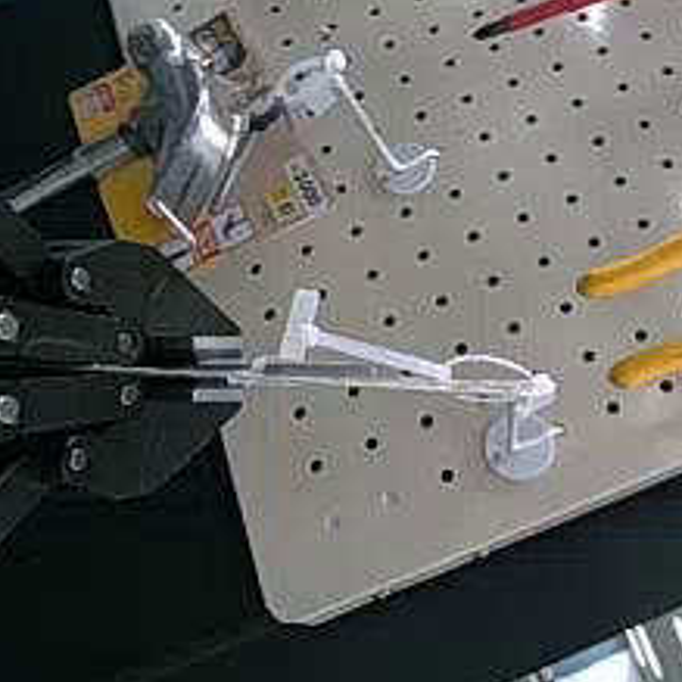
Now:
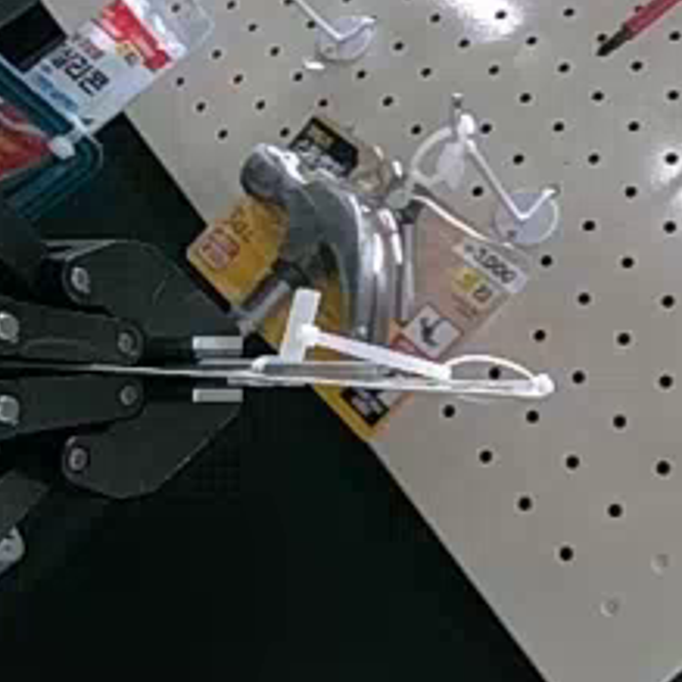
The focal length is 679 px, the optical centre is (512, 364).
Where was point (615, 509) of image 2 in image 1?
[372, 442]
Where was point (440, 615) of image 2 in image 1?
[195, 485]
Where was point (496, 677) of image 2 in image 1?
[219, 551]
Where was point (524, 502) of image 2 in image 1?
[299, 412]
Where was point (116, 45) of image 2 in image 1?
out of view
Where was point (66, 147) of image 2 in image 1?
out of view
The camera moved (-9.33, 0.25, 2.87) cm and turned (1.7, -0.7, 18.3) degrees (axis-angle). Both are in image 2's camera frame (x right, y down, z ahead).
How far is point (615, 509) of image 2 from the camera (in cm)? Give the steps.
Same point in image 1: (372, 442)
Lens distortion: small
With the camera's turn undone = (372, 442) rotated by (-1.7, 0.7, -18.3) degrees = (415, 501)
Shift in x = 415 − 615 = -200 px
Pixels from centre = 415 − 512 = -97 px
Depth = (focal length × move right − pixels from centre × move ahead) ÷ shift = (679 × (-9.33) − (-97) × 2.87) ÷ (-200) = (-6335.07 − (-278.39)) ÷ (-200) = -6056.68 ÷ (-200) = 30.3 cm
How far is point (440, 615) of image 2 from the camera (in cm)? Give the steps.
Same point in image 1: (195, 485)
Lens distortion: small
With the camera's turn undone = (195, 485) rotated by (-1.7, 0.7, -18.3) degrees = (260, 598)
Shift in x = 260 − 440 = -180 px
Pixels from centre = 260 − 512 = -252 px
Depth = (focal length × move right − pixels from centre × move ahead) ÷ shift = (679 × (-9.33) − (-252) × 2.87) ÷ (-180) = (-6335.07 − (-723.24)) ÷ (-180) = -5611.83 ÷ (-180) = 31.2 cm
